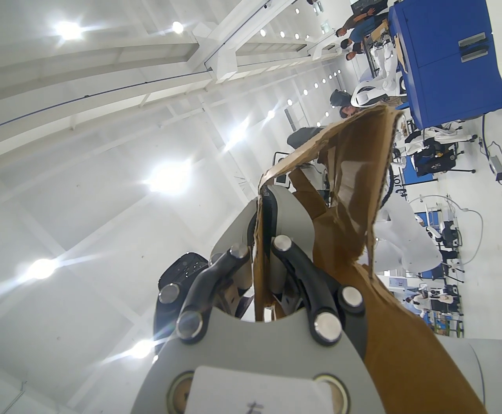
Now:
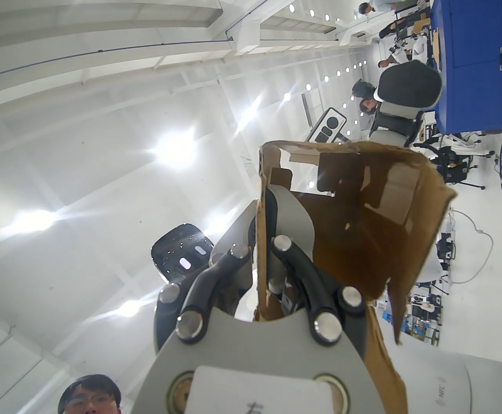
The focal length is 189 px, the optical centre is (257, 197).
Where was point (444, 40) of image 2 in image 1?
[404, 43]
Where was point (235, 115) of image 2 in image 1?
[224, 138]
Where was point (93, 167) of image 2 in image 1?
[90, 208]
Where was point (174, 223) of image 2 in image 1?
[177, 253]
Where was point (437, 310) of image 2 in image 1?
[455, 300]
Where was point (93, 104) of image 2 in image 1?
[84, 146]
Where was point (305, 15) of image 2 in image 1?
[276, 38]
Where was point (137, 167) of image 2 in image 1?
[133, 202]
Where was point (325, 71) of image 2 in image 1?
[303, 85]
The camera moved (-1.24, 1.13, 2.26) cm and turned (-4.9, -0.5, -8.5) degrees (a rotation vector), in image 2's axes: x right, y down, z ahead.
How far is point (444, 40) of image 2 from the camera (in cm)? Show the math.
In image 1: (404, 43)
Lens distortion: too large to triangulate
Estimated depth ≈ 77.3 cm
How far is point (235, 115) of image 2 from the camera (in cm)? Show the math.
In image 1: (224, 138)
Lens distortion: small
With the camera's turn undone = (224, 138) rotated by (4.9, 0.5, 8.5) degrees = (235, 116)
Parallax in y = 116 - 115 = 1 px, too small to triangulate
Estimated depth ≈ 451.7 cm
